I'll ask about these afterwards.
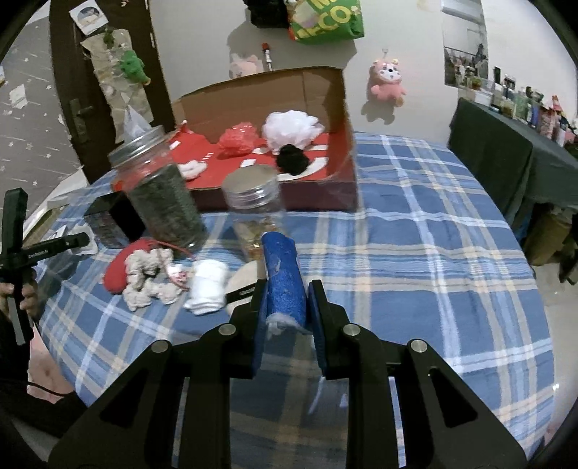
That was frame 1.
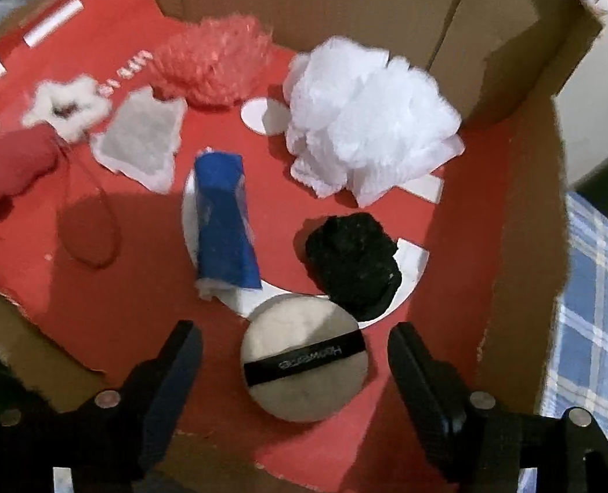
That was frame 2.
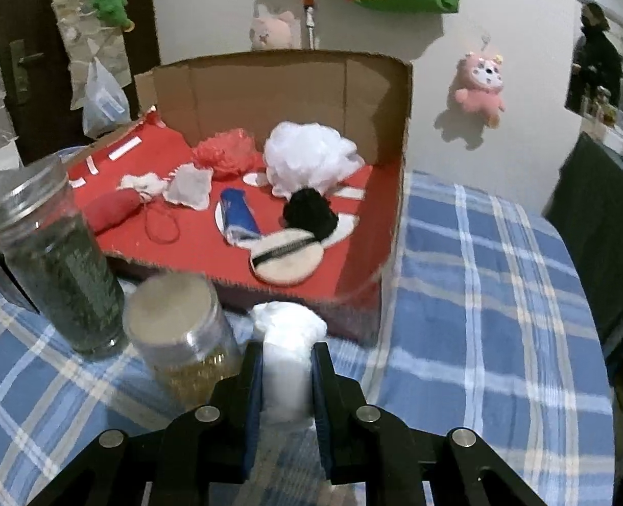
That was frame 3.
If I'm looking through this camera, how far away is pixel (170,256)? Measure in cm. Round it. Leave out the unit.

24

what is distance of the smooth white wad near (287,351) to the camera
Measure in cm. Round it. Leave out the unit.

11

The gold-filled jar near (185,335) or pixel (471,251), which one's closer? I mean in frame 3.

gold-filled jar near (185,335)

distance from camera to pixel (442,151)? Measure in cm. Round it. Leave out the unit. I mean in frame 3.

108

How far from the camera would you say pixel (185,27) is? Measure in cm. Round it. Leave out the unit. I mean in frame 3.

109

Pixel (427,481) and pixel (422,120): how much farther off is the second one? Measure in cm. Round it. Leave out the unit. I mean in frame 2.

3

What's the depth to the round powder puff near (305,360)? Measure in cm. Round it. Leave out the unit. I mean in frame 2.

14

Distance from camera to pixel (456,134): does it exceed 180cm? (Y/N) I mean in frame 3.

N

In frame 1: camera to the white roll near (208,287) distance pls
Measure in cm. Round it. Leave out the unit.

16

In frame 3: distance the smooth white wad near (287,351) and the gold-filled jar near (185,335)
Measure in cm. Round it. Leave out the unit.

4

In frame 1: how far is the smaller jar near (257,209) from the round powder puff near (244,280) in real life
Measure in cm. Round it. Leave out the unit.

6

